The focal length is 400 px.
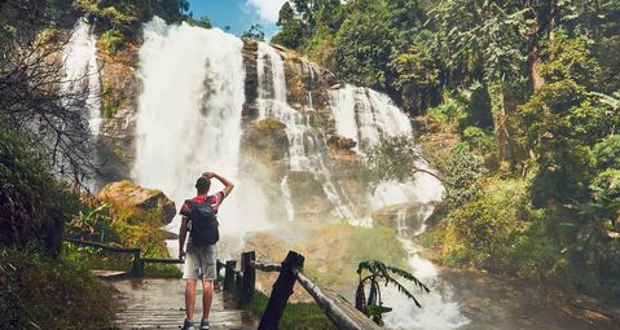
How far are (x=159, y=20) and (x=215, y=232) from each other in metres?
35.9

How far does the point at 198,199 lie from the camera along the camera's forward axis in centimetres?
530

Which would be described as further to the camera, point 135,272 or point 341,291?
point 341,291

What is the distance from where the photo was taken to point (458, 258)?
65.6 feet

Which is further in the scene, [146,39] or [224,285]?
[146,39]

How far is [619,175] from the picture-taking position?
16126 mm

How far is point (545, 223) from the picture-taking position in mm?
18284

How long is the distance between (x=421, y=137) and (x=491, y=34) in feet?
35.6

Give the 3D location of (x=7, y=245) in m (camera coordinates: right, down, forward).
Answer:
(-4.27, 1.13, 5.45)

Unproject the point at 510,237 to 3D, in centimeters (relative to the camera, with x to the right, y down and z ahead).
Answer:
(900, 325, 1893)

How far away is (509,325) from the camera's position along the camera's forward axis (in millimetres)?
14344

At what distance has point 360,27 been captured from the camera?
39.0 m

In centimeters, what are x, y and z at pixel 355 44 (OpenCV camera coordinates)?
(429, -1156, 3869)

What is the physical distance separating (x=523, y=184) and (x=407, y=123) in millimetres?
14779

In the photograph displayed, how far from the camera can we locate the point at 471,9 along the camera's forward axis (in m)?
25.6

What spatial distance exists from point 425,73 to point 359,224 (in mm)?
17163

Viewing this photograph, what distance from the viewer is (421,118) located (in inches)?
1376

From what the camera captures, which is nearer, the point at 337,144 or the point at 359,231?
the point at 359,231

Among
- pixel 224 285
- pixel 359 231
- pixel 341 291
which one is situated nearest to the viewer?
pixel 224 285

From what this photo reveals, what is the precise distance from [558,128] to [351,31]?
24397mm

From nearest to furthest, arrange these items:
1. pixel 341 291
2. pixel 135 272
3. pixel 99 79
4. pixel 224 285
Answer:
1. pixel 224 285
2. pixel 135 272
3. pixel 341 291
4. pixel 99 79

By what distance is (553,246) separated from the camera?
1755 centimetres

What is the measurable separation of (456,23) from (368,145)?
1007 cm
